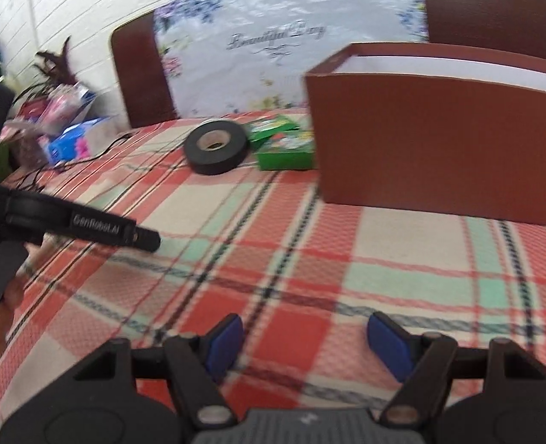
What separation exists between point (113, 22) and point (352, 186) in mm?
694

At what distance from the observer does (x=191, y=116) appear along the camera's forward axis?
608 millimetres

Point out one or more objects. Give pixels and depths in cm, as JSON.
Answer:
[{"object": "black tape roll", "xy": [215, 146], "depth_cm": 35.6}, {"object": "brown box", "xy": [472, 153], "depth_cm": 17.4}]

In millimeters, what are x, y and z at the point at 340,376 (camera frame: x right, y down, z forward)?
(30, 70, 131)

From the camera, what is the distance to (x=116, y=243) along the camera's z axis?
0.183m

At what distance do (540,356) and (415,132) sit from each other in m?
0.153

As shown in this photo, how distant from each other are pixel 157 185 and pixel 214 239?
0.517ft

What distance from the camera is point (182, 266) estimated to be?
0.220m

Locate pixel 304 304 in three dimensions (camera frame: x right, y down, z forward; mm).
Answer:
(17, 45, 171)

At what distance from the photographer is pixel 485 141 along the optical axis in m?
0.165

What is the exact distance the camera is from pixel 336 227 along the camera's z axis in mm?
223

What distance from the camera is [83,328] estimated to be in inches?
7.34

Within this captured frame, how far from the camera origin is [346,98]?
0.190 m

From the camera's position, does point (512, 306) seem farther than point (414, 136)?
No

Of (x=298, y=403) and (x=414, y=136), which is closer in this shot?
(x=298, y=403)

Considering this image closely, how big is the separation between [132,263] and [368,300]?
179 mm

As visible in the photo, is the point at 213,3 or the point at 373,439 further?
the point at 213,3

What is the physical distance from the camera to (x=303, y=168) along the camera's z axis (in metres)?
0.293
